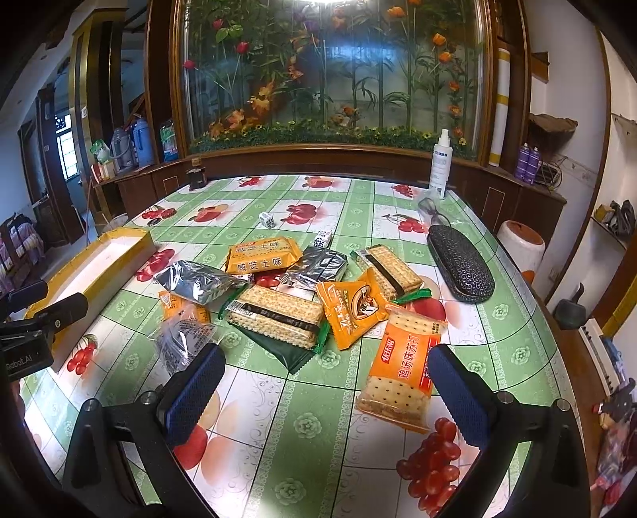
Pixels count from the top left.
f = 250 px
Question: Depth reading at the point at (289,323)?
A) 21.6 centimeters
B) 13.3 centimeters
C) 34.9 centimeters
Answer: A

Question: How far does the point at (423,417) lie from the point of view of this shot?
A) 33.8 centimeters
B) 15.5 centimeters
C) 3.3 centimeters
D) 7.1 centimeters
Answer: B

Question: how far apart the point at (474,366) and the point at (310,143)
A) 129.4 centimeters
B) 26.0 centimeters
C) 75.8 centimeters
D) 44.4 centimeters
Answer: A

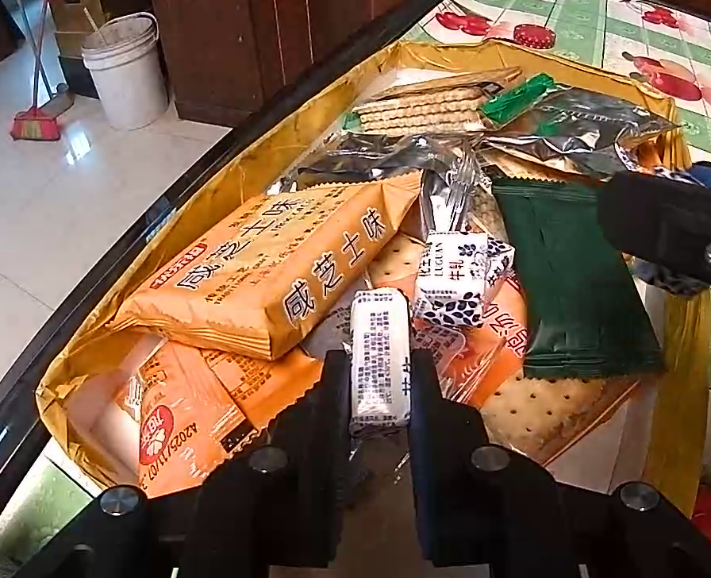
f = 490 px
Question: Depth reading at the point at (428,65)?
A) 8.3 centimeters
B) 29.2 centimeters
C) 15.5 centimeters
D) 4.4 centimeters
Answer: B

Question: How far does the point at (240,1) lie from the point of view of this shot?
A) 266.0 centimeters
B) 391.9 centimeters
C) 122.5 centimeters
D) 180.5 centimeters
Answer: C

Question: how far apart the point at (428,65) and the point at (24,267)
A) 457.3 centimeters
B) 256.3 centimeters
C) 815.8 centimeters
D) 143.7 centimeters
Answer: D

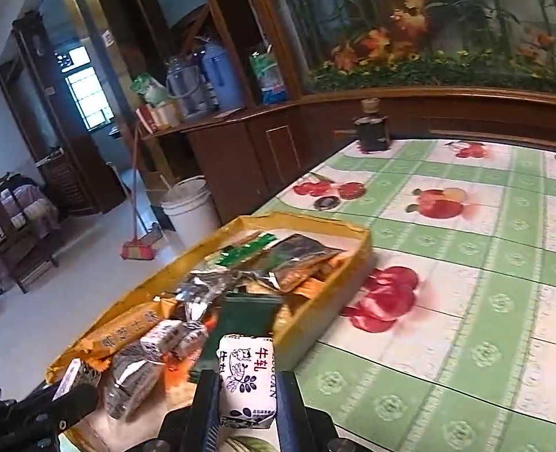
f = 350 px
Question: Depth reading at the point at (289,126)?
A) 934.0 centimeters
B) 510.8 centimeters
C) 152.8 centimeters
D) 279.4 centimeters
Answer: C

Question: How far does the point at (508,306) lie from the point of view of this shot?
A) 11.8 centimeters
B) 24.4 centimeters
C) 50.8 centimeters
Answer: B

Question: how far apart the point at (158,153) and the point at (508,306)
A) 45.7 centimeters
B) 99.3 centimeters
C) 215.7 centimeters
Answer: C

